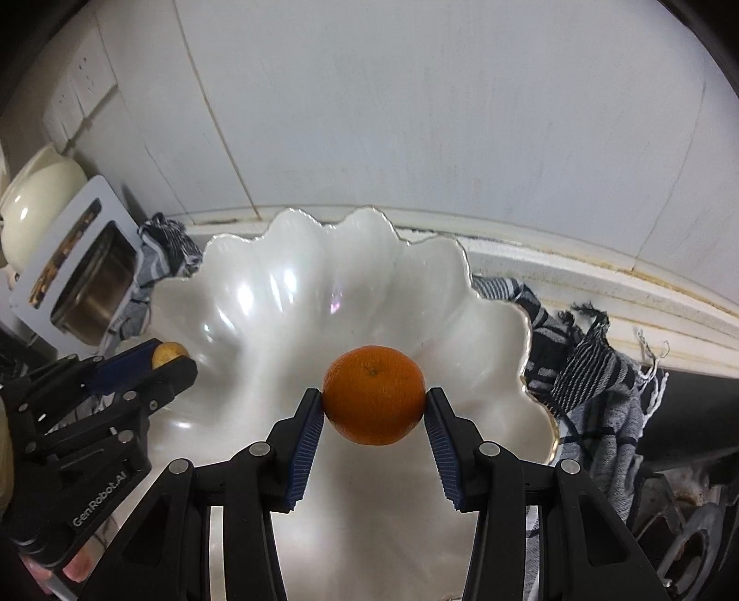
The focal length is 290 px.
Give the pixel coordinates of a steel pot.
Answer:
[93, 282]

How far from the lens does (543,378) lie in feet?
0.54

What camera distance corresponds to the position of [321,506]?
15.0cm

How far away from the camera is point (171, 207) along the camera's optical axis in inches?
9.94

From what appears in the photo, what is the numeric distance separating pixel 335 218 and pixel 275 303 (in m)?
0.08

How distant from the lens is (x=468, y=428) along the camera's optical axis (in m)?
0.09

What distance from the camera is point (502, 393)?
13.7 cm

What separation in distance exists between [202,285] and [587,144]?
0.29 metres

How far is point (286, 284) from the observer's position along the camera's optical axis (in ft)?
0.69

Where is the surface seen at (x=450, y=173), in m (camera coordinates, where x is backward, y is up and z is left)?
(-0.164, 0.094, -0.050)

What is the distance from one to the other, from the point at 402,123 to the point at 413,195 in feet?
0.18

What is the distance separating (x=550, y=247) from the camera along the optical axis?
185mm

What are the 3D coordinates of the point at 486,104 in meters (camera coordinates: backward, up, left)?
(-0.116, 0.118, -0.062)

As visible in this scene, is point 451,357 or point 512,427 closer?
point 512,427

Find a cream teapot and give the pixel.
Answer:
[39, 199]

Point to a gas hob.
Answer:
(693, 550)

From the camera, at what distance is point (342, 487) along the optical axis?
0.511 feet

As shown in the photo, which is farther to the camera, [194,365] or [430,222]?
[430,222]

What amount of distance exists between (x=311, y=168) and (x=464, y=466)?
205 millimetres

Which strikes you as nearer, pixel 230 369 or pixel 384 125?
pixel 384 125

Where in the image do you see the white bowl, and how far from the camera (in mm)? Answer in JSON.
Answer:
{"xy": [287, 259], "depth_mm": 207}

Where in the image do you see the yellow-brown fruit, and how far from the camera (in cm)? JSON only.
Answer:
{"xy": [167, 352], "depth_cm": 13.0}
